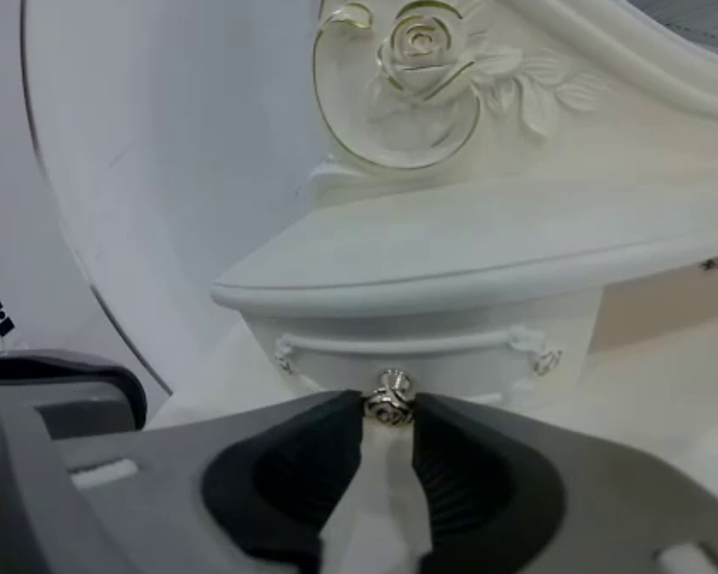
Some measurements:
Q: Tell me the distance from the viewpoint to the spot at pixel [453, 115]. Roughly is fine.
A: 145 millimetres
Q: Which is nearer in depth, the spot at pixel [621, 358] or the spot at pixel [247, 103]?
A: the spot at pixel [621, 358]
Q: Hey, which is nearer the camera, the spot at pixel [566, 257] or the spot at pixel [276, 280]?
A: the spot at pixel [566, 257]
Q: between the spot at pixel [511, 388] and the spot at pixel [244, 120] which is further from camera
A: the spot at pixel [244, 120]
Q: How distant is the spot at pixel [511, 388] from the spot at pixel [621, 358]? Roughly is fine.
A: 87 millimetres
